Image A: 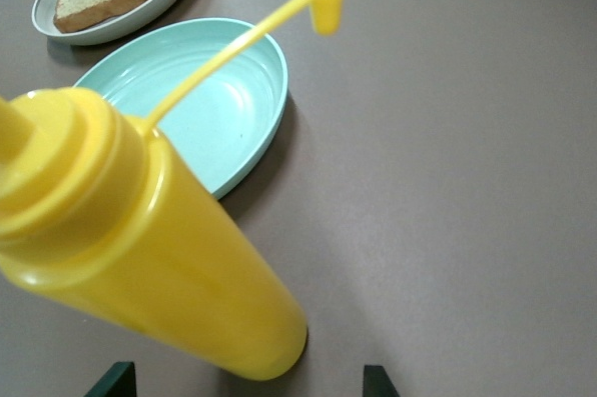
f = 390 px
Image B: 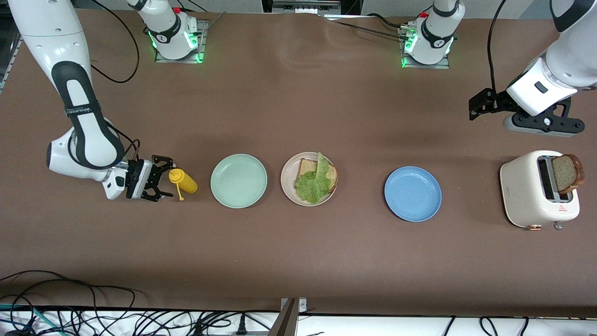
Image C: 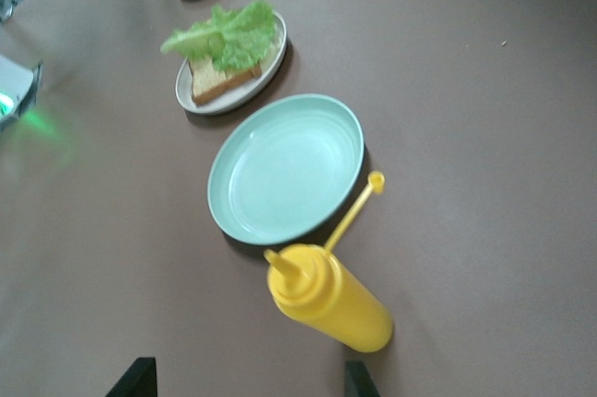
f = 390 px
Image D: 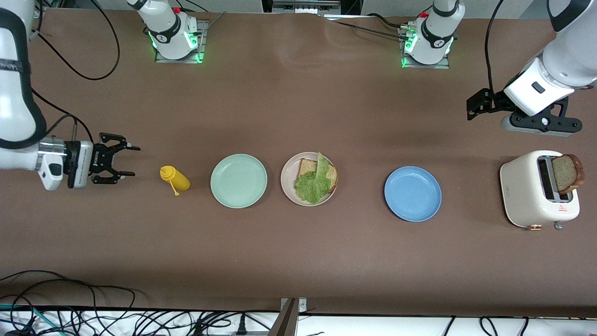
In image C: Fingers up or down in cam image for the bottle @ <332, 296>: Up.
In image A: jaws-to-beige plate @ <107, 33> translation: Left by 14.9 cm, up by 22.4 cm and forward by 22.8 cm.
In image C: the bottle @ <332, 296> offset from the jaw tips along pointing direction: 6.8 cm.
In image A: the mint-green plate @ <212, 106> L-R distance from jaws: Left by 3.8 cm.
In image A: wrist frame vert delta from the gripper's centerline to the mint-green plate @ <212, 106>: Up by 13.9 cm.
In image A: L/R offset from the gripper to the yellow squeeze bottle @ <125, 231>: Left by 2.0 cm.
